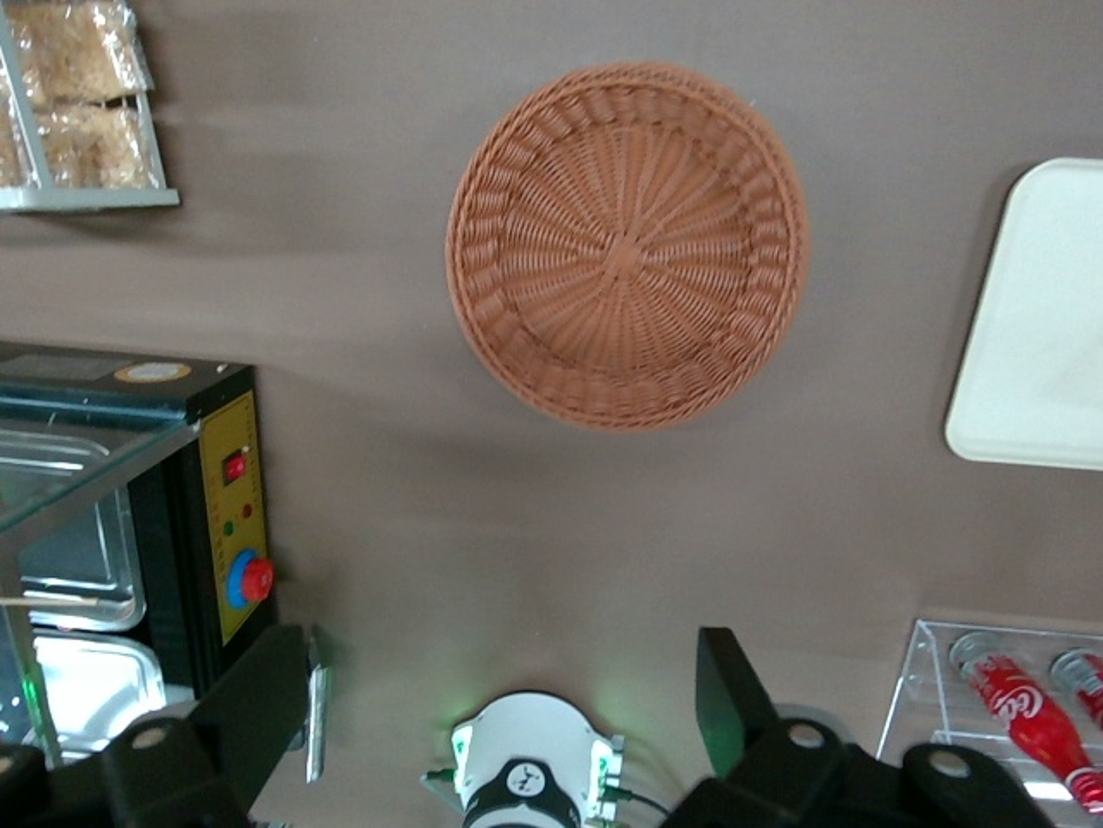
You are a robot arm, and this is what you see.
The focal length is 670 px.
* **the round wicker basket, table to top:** 60 millimetres
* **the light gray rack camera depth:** 468 millimetres
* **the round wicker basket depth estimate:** 584 millimetres
